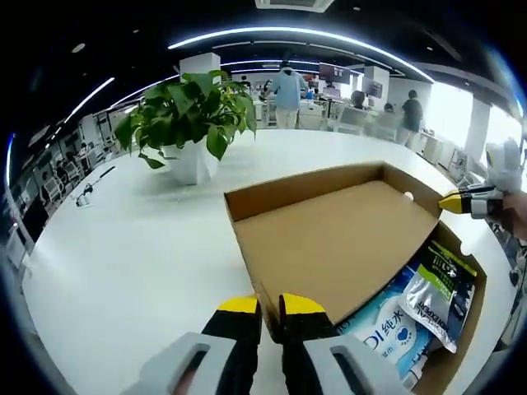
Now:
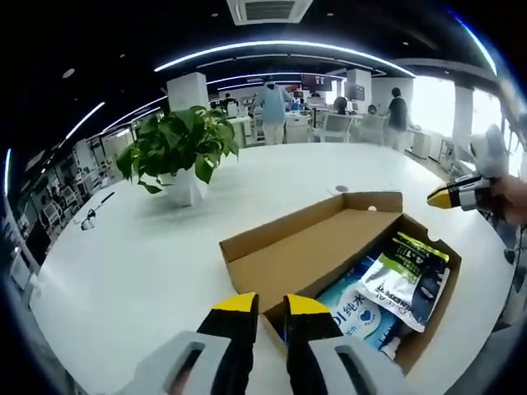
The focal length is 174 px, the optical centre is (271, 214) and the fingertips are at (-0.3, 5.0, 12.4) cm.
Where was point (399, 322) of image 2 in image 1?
[431, 341]
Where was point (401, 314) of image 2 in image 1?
[439, 334]
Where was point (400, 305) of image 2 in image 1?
[438, 323]
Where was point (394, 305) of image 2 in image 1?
[433, 324]
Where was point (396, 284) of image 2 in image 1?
[434, 300]
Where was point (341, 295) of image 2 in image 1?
[379, 309]
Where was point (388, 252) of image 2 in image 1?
[426, 262]
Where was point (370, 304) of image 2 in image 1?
[408, 322]
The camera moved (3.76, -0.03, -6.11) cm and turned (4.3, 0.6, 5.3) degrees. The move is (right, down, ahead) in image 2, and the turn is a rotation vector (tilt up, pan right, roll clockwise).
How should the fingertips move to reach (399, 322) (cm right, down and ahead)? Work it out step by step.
In image 1: (431, 341)
Lens distortion: too large to triangulate
Depth ~ 13.8 cm
Right of the camera ~ 15.8 cm
Down from the camera ~ 13.4 cm
Offset = (right, down, depth) - fingertips = (15.8, 13.4, 13.8) - (-0.3, 5.0, 12.4) = (16.1, 8.4, 1.4) cm
Is that point where the fingertips would close? no
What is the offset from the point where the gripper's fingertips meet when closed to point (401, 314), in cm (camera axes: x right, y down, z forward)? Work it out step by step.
In image 1: (439, 334)
Lens distortion: too large to triangulate
Depth ~ 13.4 cm
Right of the camera ~ 15.2 cm
Down from the camera ~ 11.7 cm
Offset = (right, down, depth) - fingertips = (15.2, 11.7, 13.4) - (-0.3, 5.0, 12.4) = (15.5, 6.7, 1.0) cm
Is that point where the fingertips would close? no
